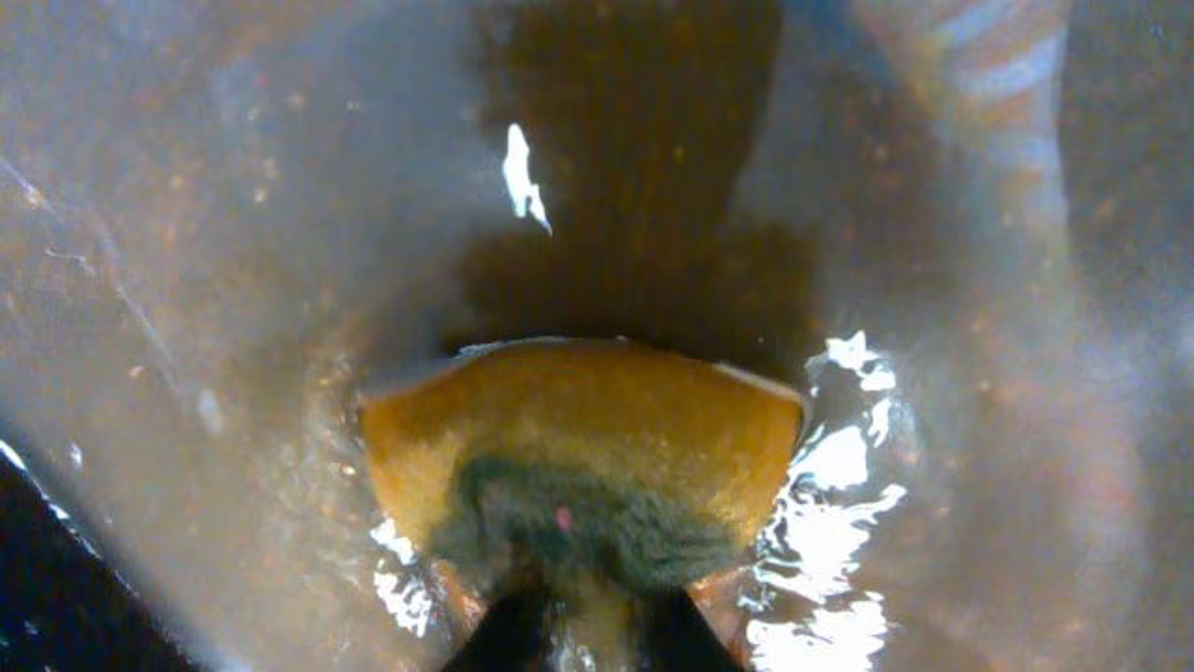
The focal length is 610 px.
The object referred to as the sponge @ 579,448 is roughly 0.057 m long.
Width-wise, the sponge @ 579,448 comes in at 0.031 m.
